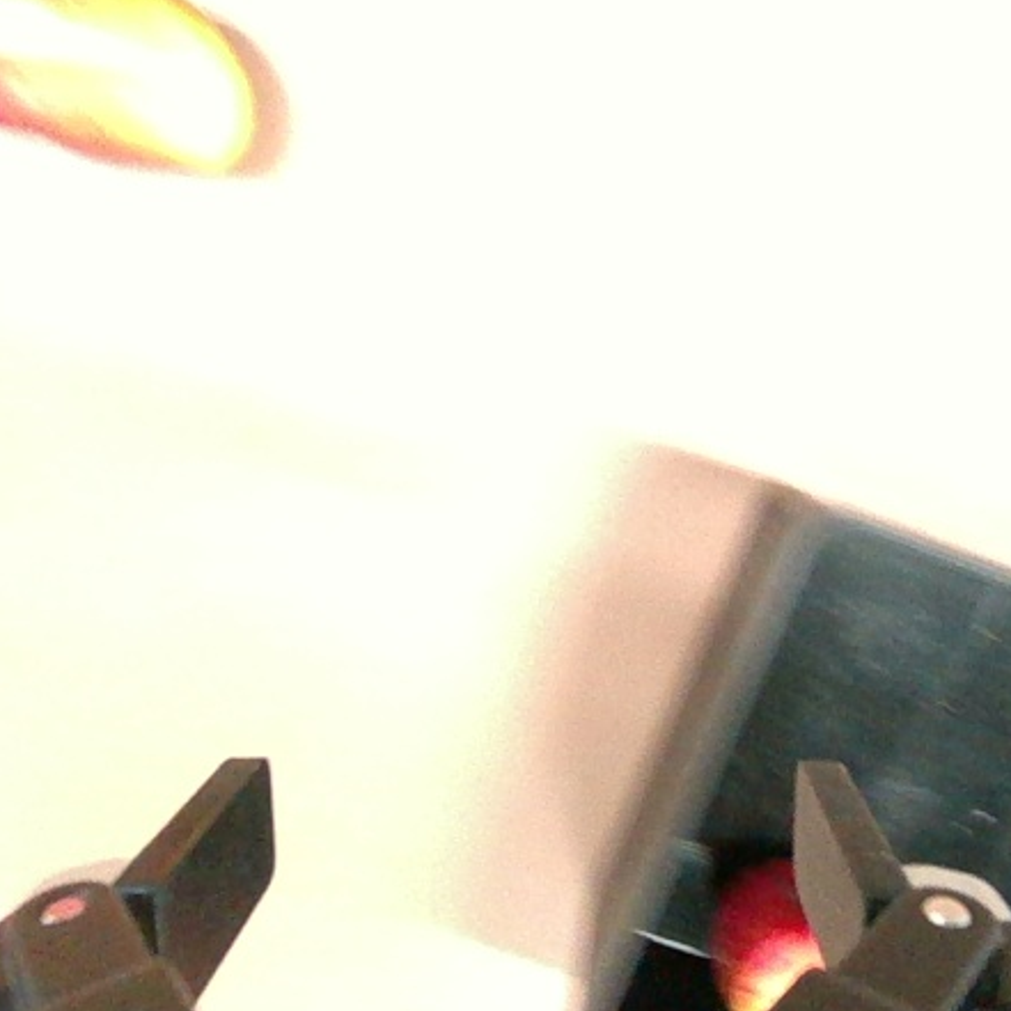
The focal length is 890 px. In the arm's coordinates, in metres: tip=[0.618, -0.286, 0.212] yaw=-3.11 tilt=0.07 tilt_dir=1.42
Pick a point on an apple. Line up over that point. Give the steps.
Apple: pixel (762, 945)
Spot straight below the gripper: (571, 542)
Gap right in the picture ≈ 0.073 m
Gap up in the picture ≈ -0.152 m
Picture right, in the arm's axes = (cos(yaw), sin(yaw)) = (cos(-3.11), sin(-3.11)) = (-1.000, -0.032)
Picture up, in the arm's axes = (-sin(yaw), cos(yaw)) = (0.032, -1.000)
Move = gap right * picture right + gap up * picture up = 0.073 * (-1.000, -0.032) + (-0.152) * (0.032, -1.000) = (-0.078, 0.150) m
New position = tip + move = (0.618, -0.286) + (-0.078, 0.150) = (0.540, -0.136) m
Distance to move = sqrt((-0.078)^2 + 0.150^2) = 0.169 m
Lined up before the move (within 0.02 m)? 0.169 >= 0.02, so no
